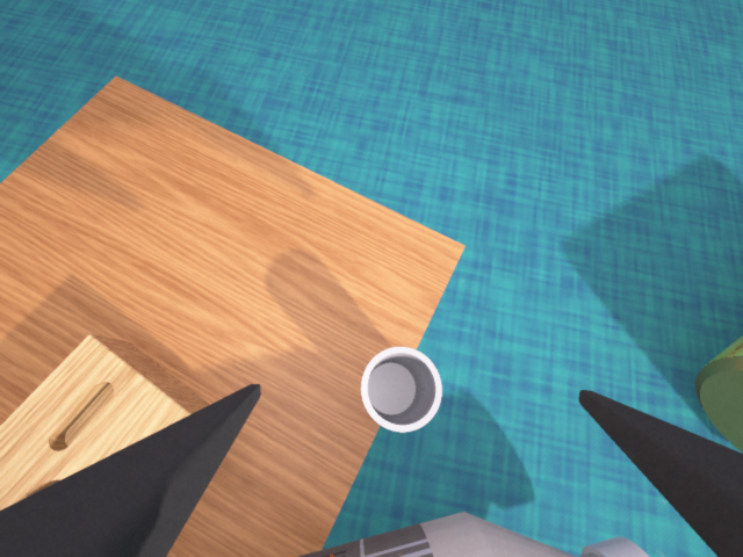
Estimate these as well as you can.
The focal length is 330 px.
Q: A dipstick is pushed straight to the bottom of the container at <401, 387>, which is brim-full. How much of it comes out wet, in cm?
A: roughly 3.8 centimeters
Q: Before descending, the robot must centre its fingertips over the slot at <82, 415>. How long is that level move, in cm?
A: roughly 12.4 centimeters
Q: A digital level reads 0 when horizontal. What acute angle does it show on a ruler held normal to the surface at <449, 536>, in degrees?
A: roughly 12 degrees
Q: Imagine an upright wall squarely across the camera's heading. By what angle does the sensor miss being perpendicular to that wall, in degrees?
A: roughly 19 degrees
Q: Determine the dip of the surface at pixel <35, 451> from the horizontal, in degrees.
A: roughly 0 degrees
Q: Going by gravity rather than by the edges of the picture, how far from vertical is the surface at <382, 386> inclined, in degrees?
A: roughly 90 degrees
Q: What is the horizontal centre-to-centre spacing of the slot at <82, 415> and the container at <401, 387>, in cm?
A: roughly 12.4 centimeters
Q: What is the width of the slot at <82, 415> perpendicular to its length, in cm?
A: roughly 0.9 centimeters
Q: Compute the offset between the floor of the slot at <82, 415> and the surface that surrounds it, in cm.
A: roughly 0.7 centimeters
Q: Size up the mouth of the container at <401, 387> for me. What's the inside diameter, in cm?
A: roughly 2.6 centimeters
